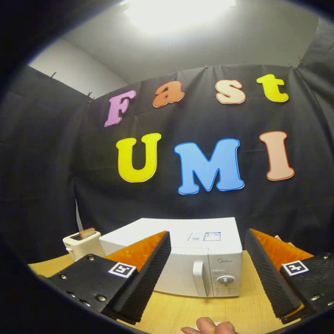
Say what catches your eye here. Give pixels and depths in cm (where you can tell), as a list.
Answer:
- white toaster [82, 245]
- white microwave [181, 262]: 27.6 cm
- wooden table [191, 313]
- control dial [225, 280]: 23.0 cm

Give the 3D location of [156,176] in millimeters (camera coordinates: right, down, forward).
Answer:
(-58, 58, 832)

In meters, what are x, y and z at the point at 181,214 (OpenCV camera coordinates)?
(0.068, 0.277, 0.740)

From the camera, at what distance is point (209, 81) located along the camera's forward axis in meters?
0.808

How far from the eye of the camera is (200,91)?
820 millimetres

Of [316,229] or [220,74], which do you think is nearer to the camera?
[316,229]

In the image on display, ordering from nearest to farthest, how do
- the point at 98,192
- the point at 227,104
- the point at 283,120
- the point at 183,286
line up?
1. the point at 183,286
2. the point at 283,120
3. the point at 227,104
4. the point at 98,192

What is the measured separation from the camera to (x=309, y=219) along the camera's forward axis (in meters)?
0.434

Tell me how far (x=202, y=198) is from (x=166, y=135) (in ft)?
1.475

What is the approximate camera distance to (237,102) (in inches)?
27.94

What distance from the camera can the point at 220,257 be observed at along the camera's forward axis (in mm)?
244

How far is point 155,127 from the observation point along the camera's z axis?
89.5cm

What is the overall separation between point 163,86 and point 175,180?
2.500 feet

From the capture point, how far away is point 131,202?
2.847ft

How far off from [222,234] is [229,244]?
6.8 centimetres

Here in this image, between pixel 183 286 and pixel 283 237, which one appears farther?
pixel 283 237

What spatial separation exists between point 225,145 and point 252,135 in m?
0.153

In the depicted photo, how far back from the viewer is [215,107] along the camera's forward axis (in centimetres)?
76.3
